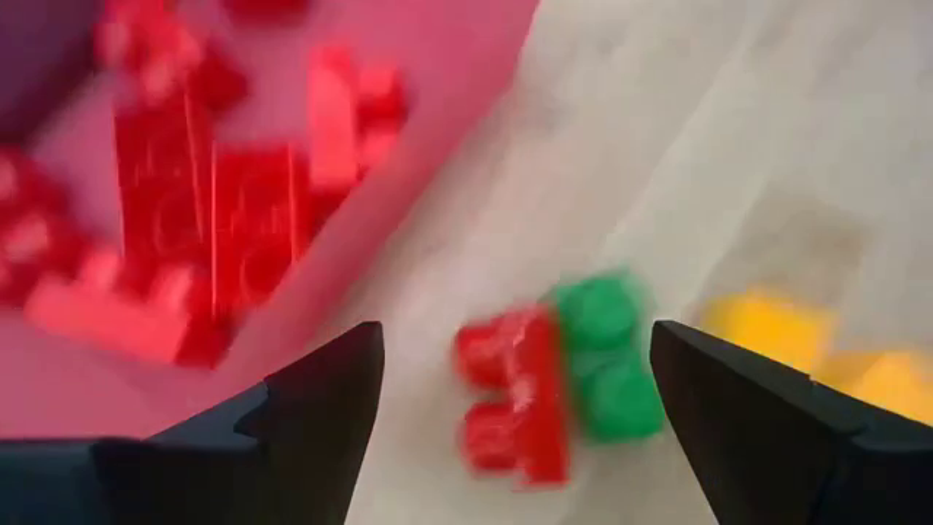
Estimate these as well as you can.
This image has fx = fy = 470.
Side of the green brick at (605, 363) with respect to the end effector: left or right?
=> Right
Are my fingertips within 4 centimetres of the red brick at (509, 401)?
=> Nope
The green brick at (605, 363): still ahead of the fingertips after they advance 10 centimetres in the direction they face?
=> Nope
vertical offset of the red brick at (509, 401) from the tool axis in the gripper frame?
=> Down: 4.9 centimetres
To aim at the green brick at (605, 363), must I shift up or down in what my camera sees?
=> Down
